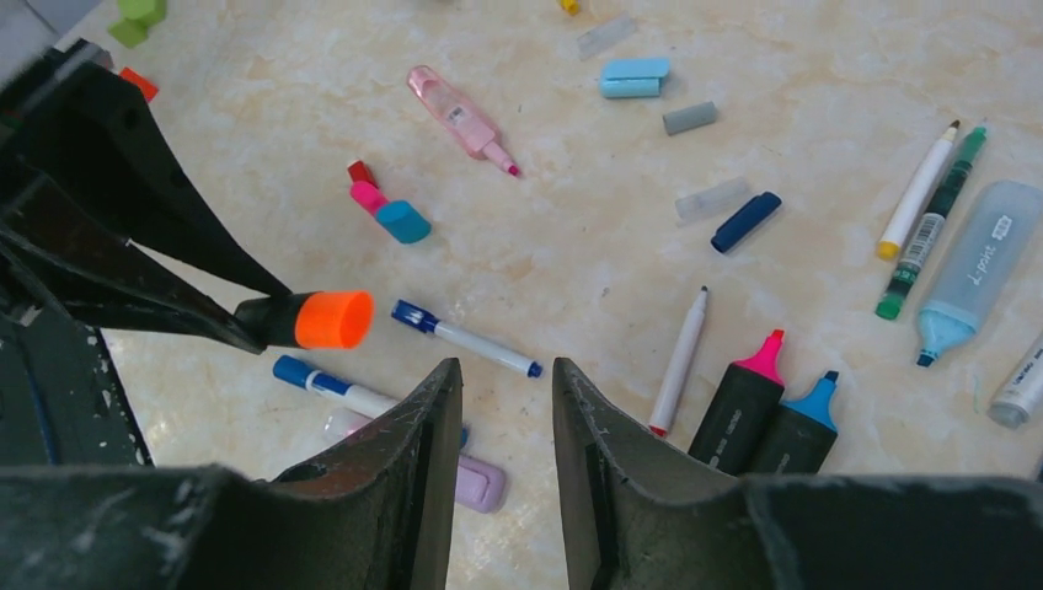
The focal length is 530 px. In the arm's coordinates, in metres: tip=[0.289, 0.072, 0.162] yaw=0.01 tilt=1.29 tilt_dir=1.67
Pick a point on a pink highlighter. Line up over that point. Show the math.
Pink highlighter: at (465, 122)
Going straight down, the gripper lands at: (592, 446)
Error right in the image: about -0.075 m
Error up in the image: about 0.221 m
Image right, in the arm's axes = (cos(yaw), sin(yaw)) = (cos(0.01), sin(0.01)) = (1.000, 0.010)
Image up, in the arm's axes = (-sin(yaw), cos(yaw)) = (-0.010, 1.000)
Move = error right * image right + error up * image up = -0.075 * (1.000, 0.010) + 0.221 * (-0.010, 1.000) = (-0.077, 0.220) m
New position = tip + move = (0.289, 0.072) + (-0.077, 0.220) = (0.212, 0.292) m
Length of the move = sqrt((-0.077)^2 + 0.220^2) = 0.233 m
Lined up already (within 0.02 m)? 0.233 >= 0.02, so no
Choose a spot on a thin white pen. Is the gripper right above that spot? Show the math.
Thin white pen: at (675, 377)
Going straight down, the gripper lands at: (592, 446)
Error right in the image: about 0.046 m
Error up in the image: about 0.031 m
Image right, in the arm's axes = (cos(yaw), sin(yaw)) = (cos(0.01), sin(0.01)) = (1.000, 0.010)
Image up, in the arm's axes = (-sin(yaw), cos(yaw)) = (-0.010, 1.000)
Move = error right * image right + error up * image up = 0.046 * (1.000, 0.010) + 0.031 * (-0.010, 1.000) = (0.046, 0.031) m
New position = tip + move = (0.289, 0.072) + (0.046, 0.031) = (0.335, 0.103) m
Length of the move = sqrt(0.046^2 + 0.031^2) = 0.055 m
Lined up (within 0.02 m)? 0.055 >= 0.02, so no
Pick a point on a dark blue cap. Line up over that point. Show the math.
Dark blue cap: at (761, 205)
Going straight down, the gripper lands at: (592, 446)
Error right in the image: about 0.103 m
Error up in the image: about 0.122 m
Image right, in the arm's axes = (cos(yaw), sin(yaw)) = (cos(0.01), sin(0.01)) = (1.000, 0.010)
Image up, in the arm's axes = (-sin(yaw), cos(yaw)) = (-0.010, 1.000)
Move = error right * image right + error up * image up = 0.103 * (1.000, 0.010) + 0.122 * (-0.010, 1.000) = (0.102, 0.123) m
New position = tip + move = (0.289, 0.072) + (0.102, 0.123) = (0.391, 0.195) m
Length of the move = sqrt(0.102^2 + 0.123^2) = 0.160 m
Lined up already (within 0.02 m)? 0.160 >= 0.02, so no
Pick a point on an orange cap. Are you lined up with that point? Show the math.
Orange cap: at (335, 316)
Going straight down, the gripper lands at: (592, 446)
Error right in the image: about -0.089 m
Error up in the image: about 0.041 m
Image right, in the arm's axes = (cos(yaw), sin(yaw)) = (cos(0.01), sin(0.01)) = (1.000, 0.010)
Image up, in the arm's axes = (-sin(yaw), cos(yaw)) = (-0.010, 1.000)
Move = error right * image right + error up * image up = -0.089 * (1.000, 0.010) + 0.041 * (-0.010, 1.000) = (-0.089, 0.040) m
New position = tip + move = (0.289, 0.072) + (-0.089, 0.040) = (0.200, 0.112) m
Length of the move = sqrt((-0.089)^2 + 0.040^2) = 0.098 m
Lined up (within 0.02 m)? 0.098 >= 0.02, so no
